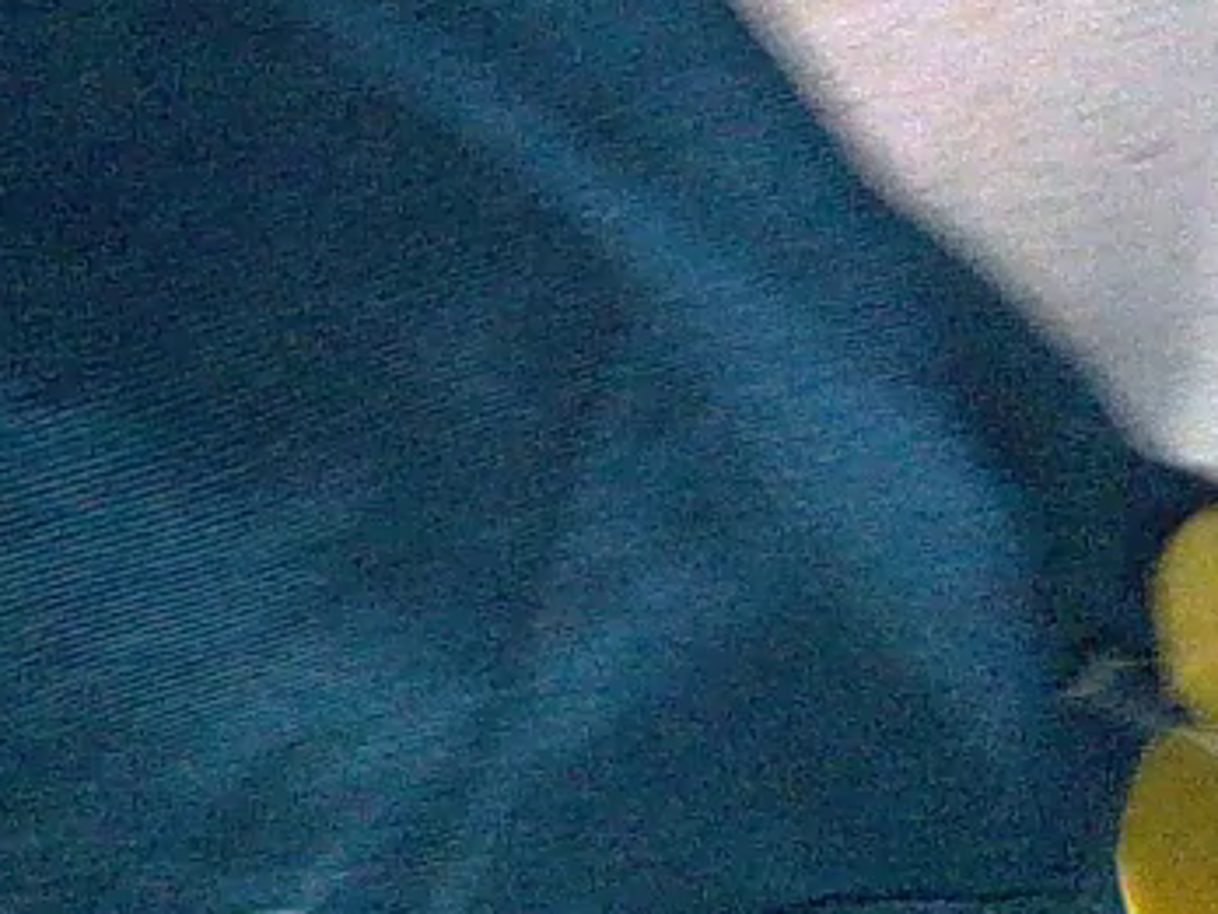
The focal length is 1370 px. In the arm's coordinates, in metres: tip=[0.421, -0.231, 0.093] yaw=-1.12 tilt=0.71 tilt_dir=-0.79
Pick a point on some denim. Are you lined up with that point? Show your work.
Denim: at (183, 341)
Where the gripper would land if it went straight down: (59, 501)
Offset right in the picture ≈ 0.015 m
Offset up in the picture ≈ 0.015 m
Picture right, in the arm's axes = (cos(yaw), sin(yaw)) = (cos(-1.12), sin(-1.12)) = (0.436, -0.900)
Picture up, in the arm's axes = (-sin(yaw), cos(yaw)) = (0.900, 0.436)
Move = offset right × picture right + offset up × picture up = 0.015 × (0.436, -0.900) + 0.015 × (0.900, 0.436) = (0.020, -0.007) m
Goal = tip + move = (0.421, -0.231) + (0.020, -0.007) = (0.441, -0.238) m
Length of the move = √(0.020² + (-0.007)²) = 0.021 m
Lined up (within 0.02 m)? 0.021 ≥ 0.02, so no
